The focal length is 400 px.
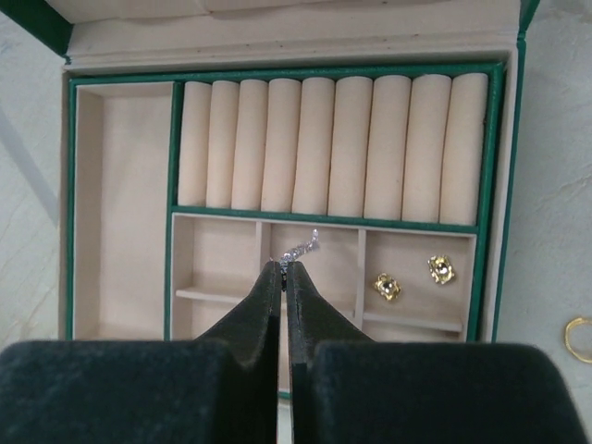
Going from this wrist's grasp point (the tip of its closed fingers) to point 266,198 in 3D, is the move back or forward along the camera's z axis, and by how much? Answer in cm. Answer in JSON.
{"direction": "forward", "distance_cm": 4.2}

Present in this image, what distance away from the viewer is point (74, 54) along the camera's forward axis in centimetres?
21.3

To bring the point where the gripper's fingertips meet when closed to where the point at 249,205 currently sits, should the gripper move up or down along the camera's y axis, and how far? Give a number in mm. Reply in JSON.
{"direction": "up", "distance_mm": 25}

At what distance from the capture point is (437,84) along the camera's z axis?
0.168m

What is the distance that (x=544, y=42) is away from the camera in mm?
205

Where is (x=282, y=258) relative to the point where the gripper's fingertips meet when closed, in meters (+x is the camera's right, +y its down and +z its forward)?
(-0.002, 0.000, 0.043)

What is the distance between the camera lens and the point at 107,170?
0.768 feet

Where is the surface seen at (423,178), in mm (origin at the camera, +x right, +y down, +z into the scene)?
(54, -19, 172)

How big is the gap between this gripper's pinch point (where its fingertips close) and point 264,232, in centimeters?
4.7

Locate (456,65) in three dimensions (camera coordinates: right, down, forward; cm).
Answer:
(6.5, -6.4, 16.5)

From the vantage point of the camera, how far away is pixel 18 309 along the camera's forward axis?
1.030 feet

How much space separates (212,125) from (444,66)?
0.109 m

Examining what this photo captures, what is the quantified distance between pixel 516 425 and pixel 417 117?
6.24 inches

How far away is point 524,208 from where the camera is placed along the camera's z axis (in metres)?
0.211

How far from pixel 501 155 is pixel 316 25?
9.5cm

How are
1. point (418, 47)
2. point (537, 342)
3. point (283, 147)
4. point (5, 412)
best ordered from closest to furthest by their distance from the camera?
1. point (5, 412)
2. point (418, 47)
3. point (283, 147)
4. point (537, 342)

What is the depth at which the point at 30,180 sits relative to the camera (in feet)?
0.998

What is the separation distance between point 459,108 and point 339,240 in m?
0.077

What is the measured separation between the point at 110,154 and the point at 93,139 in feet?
0.039

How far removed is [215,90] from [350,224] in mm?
93

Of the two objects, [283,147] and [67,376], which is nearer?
[67,376]

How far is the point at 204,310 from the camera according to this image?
0.216 m

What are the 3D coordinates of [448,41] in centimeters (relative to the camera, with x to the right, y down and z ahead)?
(6.1, -7.3, 16.3)

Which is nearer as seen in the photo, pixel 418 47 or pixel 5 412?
pixel 5 412

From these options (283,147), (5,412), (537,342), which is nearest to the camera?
(5,412)

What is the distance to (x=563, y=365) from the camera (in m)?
0.209
